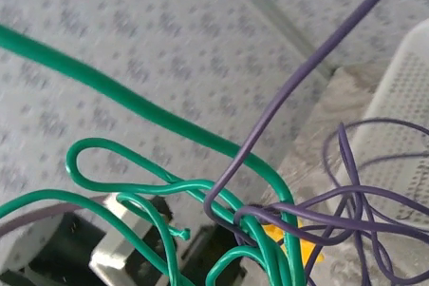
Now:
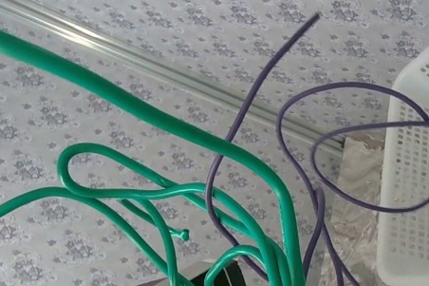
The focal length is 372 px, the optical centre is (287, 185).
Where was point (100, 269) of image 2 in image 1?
[52, 105]
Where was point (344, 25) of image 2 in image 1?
out of view
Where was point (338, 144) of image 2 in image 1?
[328, 72]
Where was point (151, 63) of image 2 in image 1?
out of view
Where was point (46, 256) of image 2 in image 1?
out of view
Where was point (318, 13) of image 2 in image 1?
out of view
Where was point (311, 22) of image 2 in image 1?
out of view
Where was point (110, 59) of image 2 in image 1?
out of view
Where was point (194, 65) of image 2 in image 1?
out of view
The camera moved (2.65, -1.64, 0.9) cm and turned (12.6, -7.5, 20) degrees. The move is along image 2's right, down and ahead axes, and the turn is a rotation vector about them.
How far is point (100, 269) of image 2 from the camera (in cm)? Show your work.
Match in image 1: (52, 105)
Lens distortion: small
Without the rotation = (52, 105) rotated by (-12.6, 7.5, -20) degrees = (116, 260)
Disparity in x = 116 - 100 = 16 px
Pixels from centre = 116 - 287 = -171 px
Depth = (focal length * move right - pixels from centre * move ahead) / disparity = (372 * 2.65 - (-171) * 0.9) / 16 = (985.8 - (-153.9)) / 16 = 1139.7 / 16 = 71.2 cm
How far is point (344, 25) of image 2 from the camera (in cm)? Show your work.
Match in image 1: out of view, so can't triangulate
Depth ~ 60.0 cm
